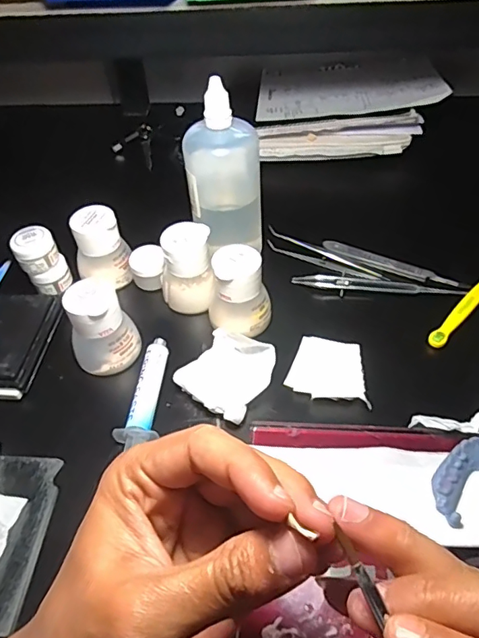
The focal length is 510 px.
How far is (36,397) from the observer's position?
38.2cm

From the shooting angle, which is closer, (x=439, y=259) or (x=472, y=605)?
(x=472, y=605)

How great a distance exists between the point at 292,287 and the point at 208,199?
0.342 feet

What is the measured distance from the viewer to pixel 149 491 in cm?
19.4

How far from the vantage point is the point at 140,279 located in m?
0.44

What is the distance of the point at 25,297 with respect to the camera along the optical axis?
1.391 feet

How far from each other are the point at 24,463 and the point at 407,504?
0.810ft

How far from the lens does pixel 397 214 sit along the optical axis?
0.60 meters

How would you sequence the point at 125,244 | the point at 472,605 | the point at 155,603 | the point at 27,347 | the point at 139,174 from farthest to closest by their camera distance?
the point at 139,174
the point at 125,244
the point at 27,347
the point at 155,603
the point at 472,605

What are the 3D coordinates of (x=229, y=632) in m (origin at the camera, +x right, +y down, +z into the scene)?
(-0.004, 0.126, 0.203)

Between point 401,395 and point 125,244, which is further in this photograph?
point 125,244

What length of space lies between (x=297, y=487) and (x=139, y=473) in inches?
2.52

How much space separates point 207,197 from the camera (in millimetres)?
419

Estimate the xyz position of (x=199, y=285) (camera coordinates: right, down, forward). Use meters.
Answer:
(-0.033, -0.027, 0.415)

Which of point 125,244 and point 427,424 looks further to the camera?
point 125,244

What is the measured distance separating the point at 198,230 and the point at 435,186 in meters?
0.32

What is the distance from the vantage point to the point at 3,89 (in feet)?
2.30

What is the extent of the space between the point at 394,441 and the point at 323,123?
0.37 meters

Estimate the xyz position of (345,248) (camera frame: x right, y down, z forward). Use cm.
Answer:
(9.7, -6.5, 46.7)

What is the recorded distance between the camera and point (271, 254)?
471mm

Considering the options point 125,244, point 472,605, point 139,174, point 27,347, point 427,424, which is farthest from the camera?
point 139,174

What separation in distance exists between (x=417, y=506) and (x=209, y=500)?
15.3cm

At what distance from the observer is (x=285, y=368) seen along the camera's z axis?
0.38 meters
